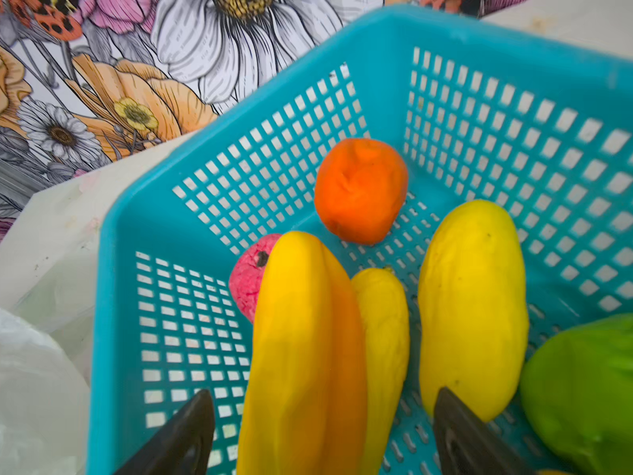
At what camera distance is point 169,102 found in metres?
0.459

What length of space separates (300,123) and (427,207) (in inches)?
4.86

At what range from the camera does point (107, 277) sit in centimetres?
15.7

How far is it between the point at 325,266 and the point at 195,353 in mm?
108

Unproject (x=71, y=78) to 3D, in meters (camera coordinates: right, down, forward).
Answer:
(-0.378, -0.230, 0.434)

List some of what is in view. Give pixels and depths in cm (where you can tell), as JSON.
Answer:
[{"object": "long yellow-orange fruit", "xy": [304, 349]}, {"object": "teal basket", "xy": [123, 230], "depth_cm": 18.8}]

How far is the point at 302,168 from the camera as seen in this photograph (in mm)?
239

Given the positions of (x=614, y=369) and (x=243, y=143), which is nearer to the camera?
(x=614, y=369)

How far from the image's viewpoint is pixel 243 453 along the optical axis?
3.52 inches

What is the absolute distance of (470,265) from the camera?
0.135 meters

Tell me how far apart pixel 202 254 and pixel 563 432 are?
0.247m

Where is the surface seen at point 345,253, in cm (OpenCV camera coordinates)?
(2.6, 1.4, 22.8)

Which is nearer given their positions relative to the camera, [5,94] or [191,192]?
[191,192]

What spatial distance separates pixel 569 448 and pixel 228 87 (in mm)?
513

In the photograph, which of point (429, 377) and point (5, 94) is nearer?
point (429, 377)

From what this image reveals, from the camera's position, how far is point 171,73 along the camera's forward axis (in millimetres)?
423

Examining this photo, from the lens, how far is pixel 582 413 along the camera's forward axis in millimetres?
98

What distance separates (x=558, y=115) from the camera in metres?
0.125
